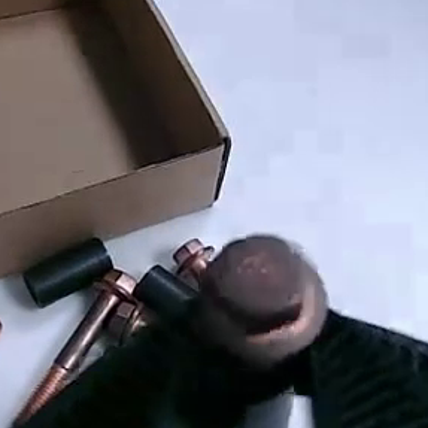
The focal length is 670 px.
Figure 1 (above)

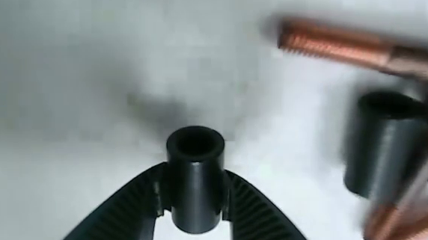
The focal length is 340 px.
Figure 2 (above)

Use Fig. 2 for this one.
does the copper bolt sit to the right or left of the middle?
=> right
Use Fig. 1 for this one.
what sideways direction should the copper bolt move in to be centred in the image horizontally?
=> right
